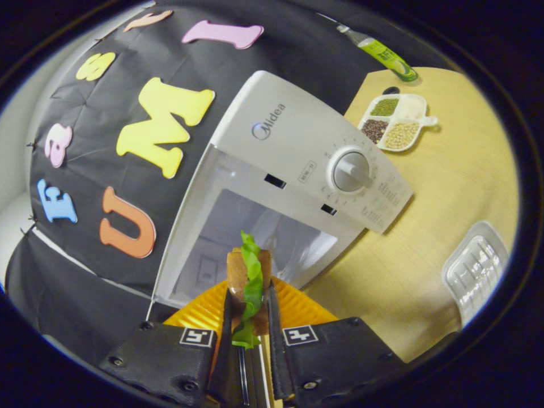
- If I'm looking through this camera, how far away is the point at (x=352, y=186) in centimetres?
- 16.2 cm
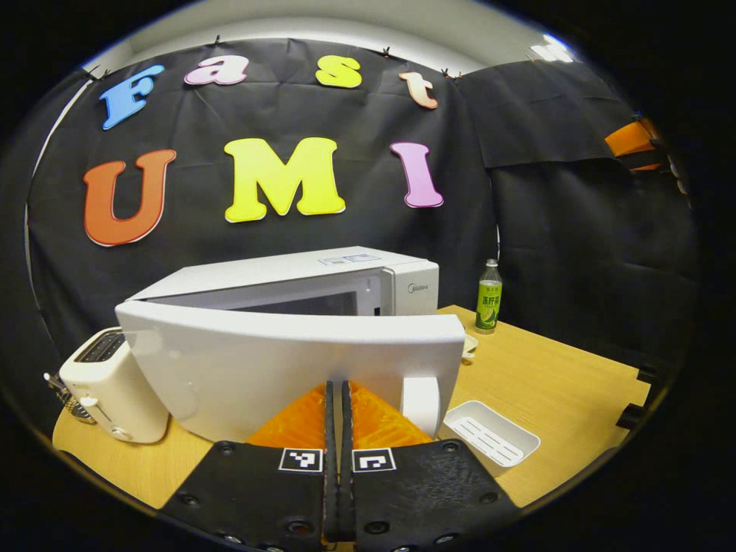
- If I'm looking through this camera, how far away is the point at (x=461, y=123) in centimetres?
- 83.6 cm
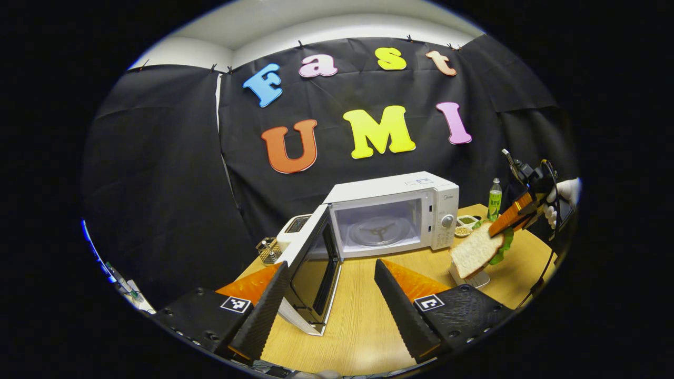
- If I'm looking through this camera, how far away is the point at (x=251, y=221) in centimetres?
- 88.6 cm
